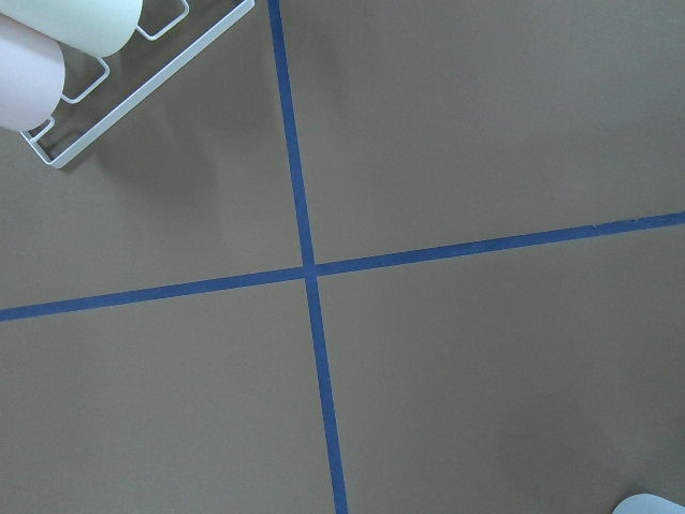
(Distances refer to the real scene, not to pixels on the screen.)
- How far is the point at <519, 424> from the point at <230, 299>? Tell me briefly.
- Looks like 25.4 centimetres.
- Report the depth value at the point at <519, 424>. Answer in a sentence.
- I'd estimate 39.6 centimetres.
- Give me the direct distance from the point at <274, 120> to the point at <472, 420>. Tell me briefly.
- Close to 29.6 centimetres.
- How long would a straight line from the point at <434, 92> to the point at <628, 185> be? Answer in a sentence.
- That's roughly 17.5 centimetres.
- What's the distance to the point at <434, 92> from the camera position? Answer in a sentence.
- The point at <434, 92> sits about 42.0 centimetres away.
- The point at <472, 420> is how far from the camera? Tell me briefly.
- Depth: 39.8 centimetres.
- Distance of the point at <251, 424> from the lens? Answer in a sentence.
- It's roughly 40.8 centimetres from the lens.
